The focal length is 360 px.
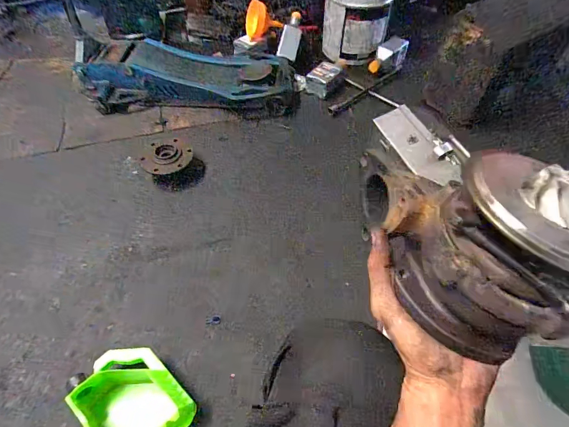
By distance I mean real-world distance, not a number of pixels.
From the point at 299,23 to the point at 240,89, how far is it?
42.7cm

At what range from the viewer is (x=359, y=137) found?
140.1 centimetres

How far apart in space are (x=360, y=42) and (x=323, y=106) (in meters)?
0.370

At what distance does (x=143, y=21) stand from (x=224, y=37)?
1.268ft

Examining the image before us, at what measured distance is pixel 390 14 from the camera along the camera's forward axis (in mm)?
1484

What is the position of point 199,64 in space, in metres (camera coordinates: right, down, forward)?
(-0.330, -0.577, 1.383)

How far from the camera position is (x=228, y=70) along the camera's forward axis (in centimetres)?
137.6

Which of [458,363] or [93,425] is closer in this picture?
[458,363]

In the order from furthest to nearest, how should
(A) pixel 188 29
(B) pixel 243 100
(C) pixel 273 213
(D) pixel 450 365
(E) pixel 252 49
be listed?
(A) pixel 188 29, (E) pixel 252 49, (B) pixel 243 100, (C) pixel 273 213, (D) pixel 450 365

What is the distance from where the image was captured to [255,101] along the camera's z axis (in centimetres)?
138.3

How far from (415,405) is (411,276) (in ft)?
0.324

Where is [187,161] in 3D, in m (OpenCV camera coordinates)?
(-0.308, -0.163, 1.133)

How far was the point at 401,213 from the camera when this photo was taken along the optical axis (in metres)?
0.277

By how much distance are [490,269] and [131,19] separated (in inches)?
76.38

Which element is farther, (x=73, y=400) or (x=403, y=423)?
(x=73, y=400)

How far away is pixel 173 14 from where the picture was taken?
71.96 inches

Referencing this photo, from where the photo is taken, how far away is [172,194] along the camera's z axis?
107.7 centimetres

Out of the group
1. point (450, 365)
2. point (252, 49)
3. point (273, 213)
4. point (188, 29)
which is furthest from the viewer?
point (188, 29)

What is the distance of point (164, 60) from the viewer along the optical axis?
1.386 metres

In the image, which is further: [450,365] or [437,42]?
[437,42]

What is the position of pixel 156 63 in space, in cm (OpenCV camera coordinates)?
(-49.8, -58.1, 138.7)

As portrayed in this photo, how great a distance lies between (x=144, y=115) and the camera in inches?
56.65

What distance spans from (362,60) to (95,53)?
113.3 cm
